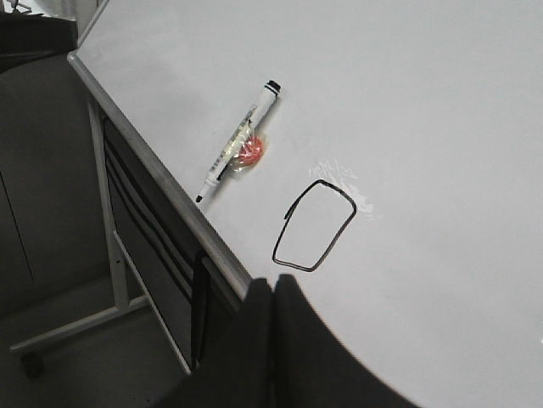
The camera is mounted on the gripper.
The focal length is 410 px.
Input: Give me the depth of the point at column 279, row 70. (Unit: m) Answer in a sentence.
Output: The point at column 279, row 70 sits 0.409m from the camera.
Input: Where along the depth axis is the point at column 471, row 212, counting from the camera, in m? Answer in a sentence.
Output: The camera is separated from the point at column 471, row 212 by 0.271m.
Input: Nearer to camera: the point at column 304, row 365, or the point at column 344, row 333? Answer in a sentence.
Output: The nearer to the camera, of the point at column 304, row 365 and the point at column 344, row 333, is the point at column 304, row 365.
